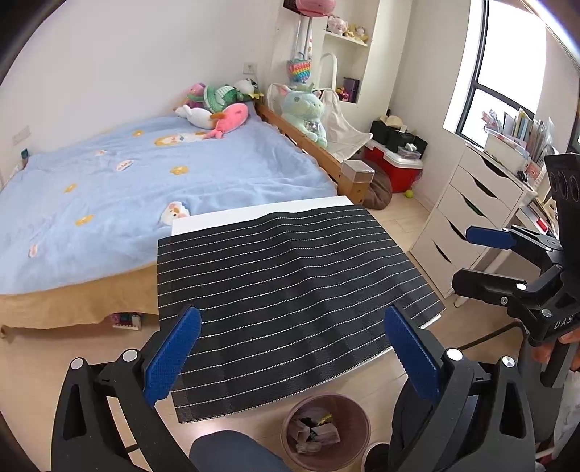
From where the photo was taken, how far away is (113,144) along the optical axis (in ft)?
2.76

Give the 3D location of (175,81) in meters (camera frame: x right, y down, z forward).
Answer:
(-0.722, -1.018, 0.956)

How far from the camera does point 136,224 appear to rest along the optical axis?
45.2 centimetres

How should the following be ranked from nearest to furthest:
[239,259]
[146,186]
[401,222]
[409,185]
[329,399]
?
[239,259], [329,399], [146,186], [401,222], [409,185]

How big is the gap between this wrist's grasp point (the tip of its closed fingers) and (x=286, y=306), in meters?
0.17

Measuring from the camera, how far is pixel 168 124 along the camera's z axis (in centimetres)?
100.9

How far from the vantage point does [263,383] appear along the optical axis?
0.713 ft

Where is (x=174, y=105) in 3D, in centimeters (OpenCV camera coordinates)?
(-75.4, -89.8, 106.3)

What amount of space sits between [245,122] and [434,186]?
1.41m

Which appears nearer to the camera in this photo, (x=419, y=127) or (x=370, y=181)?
(x=370, y=181)

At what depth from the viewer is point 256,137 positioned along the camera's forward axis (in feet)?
2.98

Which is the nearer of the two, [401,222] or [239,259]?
[239,259]

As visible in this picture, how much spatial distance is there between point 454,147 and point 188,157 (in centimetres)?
165.5

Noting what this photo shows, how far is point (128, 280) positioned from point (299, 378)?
0.47 m

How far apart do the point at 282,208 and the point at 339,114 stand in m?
1.23

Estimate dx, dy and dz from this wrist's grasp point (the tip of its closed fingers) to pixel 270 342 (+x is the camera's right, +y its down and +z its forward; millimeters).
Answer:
(-27, 83, 125)

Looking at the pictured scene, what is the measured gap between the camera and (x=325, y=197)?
1.653ft

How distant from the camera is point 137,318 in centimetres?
65.4

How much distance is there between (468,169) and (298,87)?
0.99m

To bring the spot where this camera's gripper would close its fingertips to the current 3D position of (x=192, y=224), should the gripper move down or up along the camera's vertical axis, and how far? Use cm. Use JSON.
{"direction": "up", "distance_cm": 7.6}

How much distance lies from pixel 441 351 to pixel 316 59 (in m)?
1.52

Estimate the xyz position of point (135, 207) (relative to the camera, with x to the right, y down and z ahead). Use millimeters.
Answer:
(-432, -108, 497)

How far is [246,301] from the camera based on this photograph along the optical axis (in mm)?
292

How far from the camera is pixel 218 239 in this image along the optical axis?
36.9 cm

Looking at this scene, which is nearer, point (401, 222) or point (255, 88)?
point (255, 88)

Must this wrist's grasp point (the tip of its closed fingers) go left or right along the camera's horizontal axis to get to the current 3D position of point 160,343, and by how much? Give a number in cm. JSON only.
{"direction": "left", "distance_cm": 5.3}

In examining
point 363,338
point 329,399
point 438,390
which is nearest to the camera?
point 438,390
